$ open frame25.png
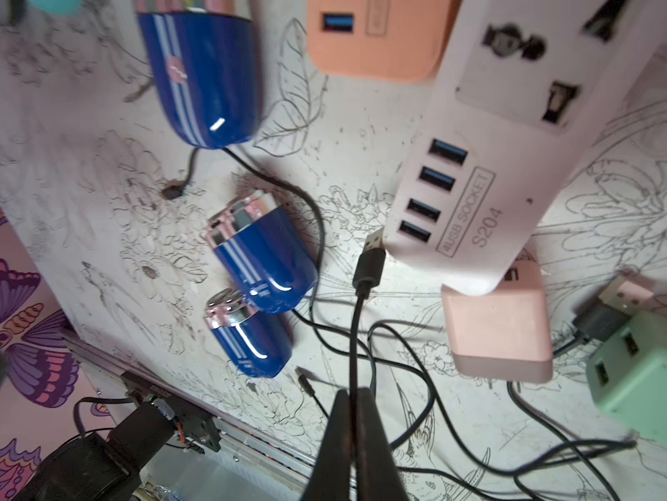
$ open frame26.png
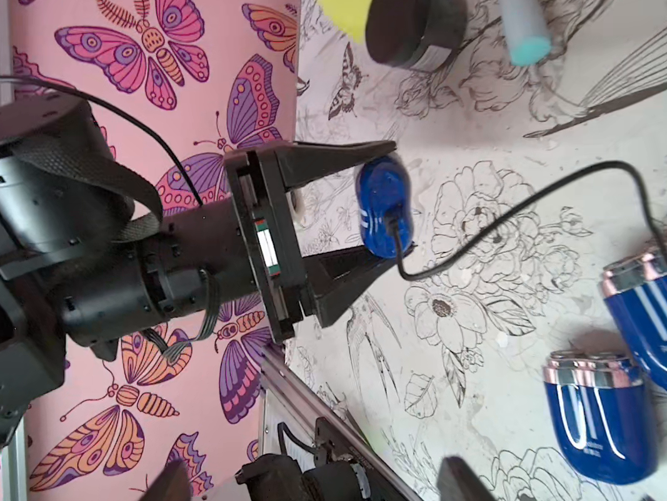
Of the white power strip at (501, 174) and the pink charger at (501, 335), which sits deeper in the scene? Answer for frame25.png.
The pink charger

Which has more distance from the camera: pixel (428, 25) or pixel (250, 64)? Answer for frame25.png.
Pixel (250, 64)

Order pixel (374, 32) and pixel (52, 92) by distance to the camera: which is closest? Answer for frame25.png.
Pixel (374, 32)

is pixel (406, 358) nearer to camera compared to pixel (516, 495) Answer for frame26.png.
No

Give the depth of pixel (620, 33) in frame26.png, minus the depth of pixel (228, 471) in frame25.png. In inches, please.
-7.0 inches

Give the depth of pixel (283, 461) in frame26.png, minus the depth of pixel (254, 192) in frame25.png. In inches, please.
12.3 inches

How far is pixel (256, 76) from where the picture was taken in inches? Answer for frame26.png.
27.6 inches

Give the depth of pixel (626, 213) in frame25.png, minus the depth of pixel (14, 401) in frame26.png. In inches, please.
-3.9 inches

